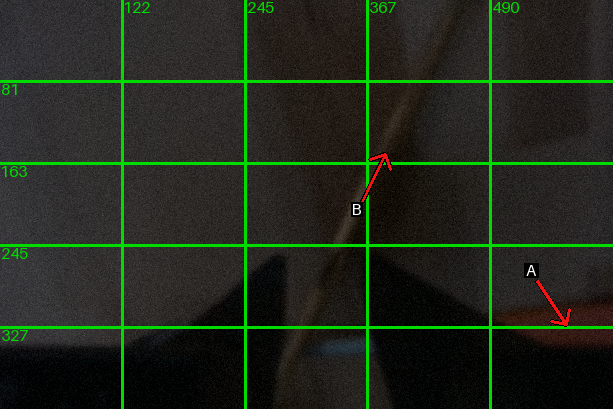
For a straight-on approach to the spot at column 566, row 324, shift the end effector 3 inches right and 1 inch down.
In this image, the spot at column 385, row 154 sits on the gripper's right.
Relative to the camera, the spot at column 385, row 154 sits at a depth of 4 inches.
